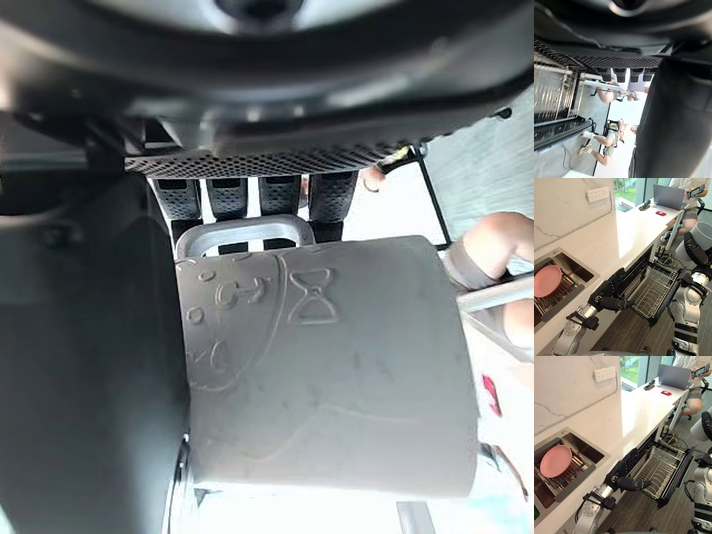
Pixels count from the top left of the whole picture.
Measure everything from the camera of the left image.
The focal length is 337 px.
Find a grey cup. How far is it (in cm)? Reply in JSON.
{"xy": [325, 367], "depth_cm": 7.4}
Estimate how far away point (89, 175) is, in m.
0.048
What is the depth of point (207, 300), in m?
0.085
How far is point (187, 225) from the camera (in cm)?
12.8
